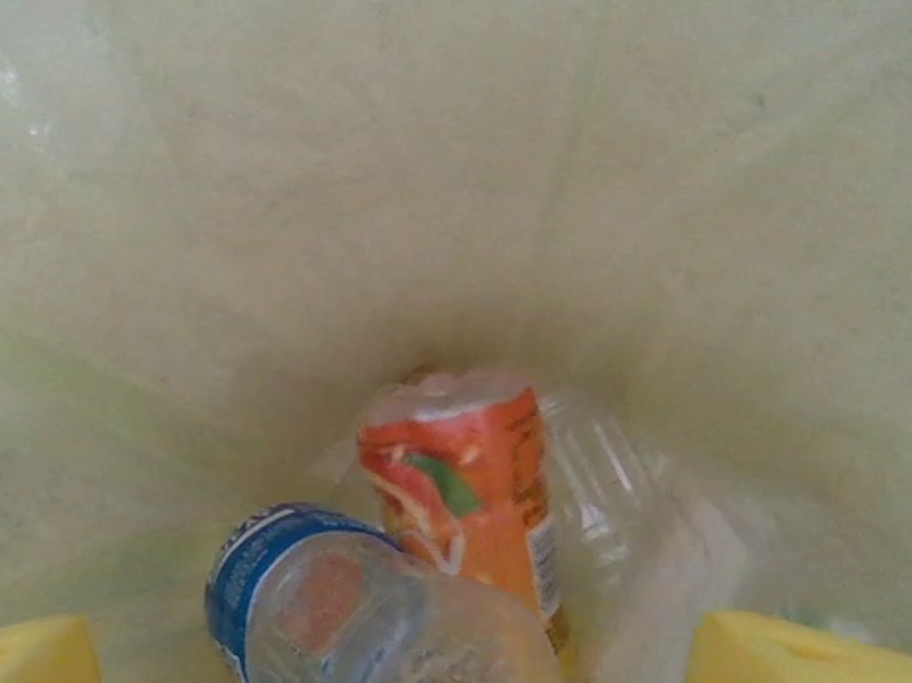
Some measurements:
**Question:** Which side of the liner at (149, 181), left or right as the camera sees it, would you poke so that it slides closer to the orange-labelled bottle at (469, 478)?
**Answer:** Left

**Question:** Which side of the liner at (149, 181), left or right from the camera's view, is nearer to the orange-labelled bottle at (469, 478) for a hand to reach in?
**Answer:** Right

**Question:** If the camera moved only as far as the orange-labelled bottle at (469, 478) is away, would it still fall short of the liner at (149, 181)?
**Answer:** No

